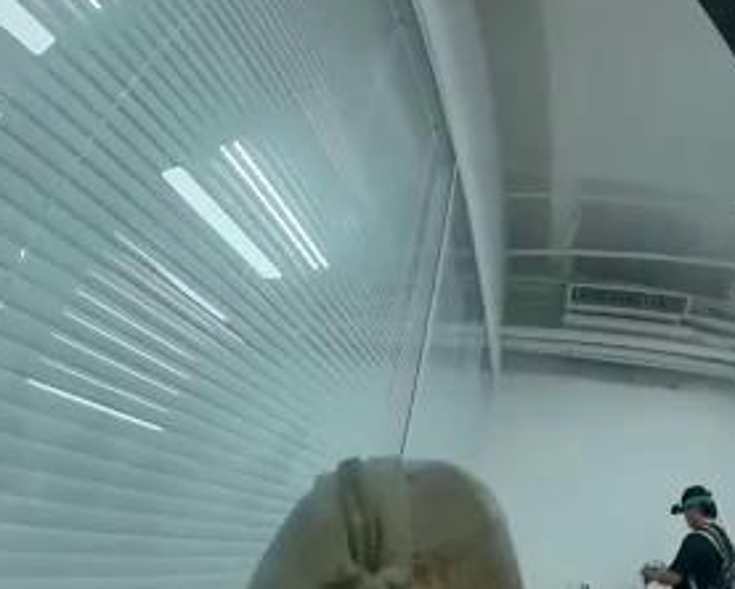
**Based on this photo, what's the distance between the spot at (152, 558) and the spot at (587, 290) in centimetres?**
317 cm

**What distance separates the spot at (152, 558) from the camera in centimetres?**
That's 32 cm.

**how far away is the spot at (465, 375) from the spot at (75, 563)
Answer in centimetres.**
Looks like 185 cm.

**Say which is nearer to the lens: the spot at (128, 510) or the spot at (171, 155).**
Going with the spot at (128, 510).

**Assess if the spot at (587, 290) is at a larger distance from the camera than the spot at (75, 563).**
Yes.

**Taking depth into account, what's the distance between the spot at (43, 343) and the spot at (128, 510) in centimetres?**
Just about 18 cm.

